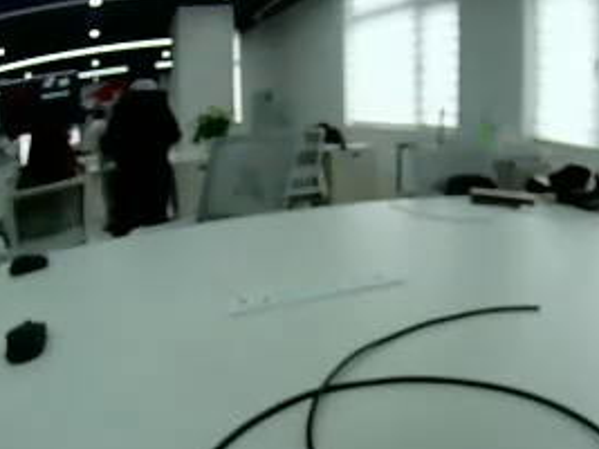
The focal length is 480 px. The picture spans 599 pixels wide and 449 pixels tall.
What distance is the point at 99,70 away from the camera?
5.774 meters

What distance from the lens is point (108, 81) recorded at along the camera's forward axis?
5771mm

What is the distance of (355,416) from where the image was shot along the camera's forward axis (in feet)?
1.358

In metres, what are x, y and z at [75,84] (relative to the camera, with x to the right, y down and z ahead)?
(-1.493, -1.024, 2.902)

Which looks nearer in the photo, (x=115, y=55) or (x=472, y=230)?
(x=472, y=230)

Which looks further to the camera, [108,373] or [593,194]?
[593,194]

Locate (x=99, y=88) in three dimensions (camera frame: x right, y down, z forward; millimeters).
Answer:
(-2491, -1835, 5550)

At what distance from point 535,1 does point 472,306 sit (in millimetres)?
2619

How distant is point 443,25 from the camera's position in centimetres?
315.8

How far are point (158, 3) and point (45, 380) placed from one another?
532.5cm

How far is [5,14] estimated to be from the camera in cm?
381.9

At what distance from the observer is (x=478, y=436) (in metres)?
0.372

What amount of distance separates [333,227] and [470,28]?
2.444 metres

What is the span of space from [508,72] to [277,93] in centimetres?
322.2

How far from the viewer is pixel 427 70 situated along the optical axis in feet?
11.081

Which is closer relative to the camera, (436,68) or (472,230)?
(472,230)

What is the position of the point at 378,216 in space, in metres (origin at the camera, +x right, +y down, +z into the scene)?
(0.203, -0.024, 1.239)

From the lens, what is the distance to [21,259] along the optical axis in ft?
3.104

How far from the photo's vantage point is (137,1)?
184.89 inches

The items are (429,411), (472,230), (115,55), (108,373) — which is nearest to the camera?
(429,411)

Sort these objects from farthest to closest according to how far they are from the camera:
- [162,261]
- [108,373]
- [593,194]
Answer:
[593,194]
[162,261]
[108,373]

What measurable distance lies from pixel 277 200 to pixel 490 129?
1795 millimetres

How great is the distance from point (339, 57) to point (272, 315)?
4108 mm
